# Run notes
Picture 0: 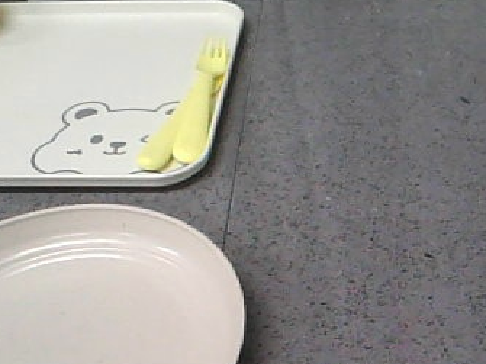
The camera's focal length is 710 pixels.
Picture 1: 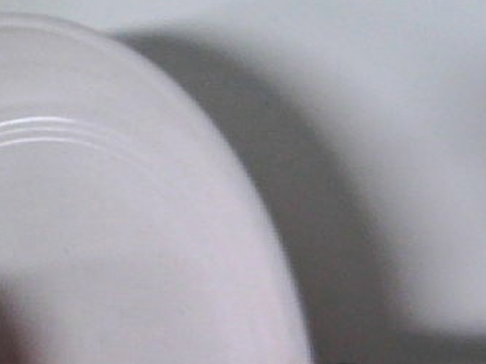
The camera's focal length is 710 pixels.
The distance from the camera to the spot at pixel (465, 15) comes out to 0.148 meters.
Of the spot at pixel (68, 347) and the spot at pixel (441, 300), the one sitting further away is the spot at pixel (68, 347).
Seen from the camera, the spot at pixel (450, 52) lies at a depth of 0.147 meters.
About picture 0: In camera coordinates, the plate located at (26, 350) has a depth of 0.383 meters.
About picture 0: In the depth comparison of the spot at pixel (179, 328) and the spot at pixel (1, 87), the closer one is the spot at pixel (179, 328).
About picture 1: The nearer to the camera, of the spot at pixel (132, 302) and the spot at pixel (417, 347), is the spot at pixel (417, 347).
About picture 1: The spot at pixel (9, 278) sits 0.174 meters from the camera.
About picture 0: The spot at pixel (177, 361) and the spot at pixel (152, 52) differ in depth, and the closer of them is the spot at pixel (177, 361).
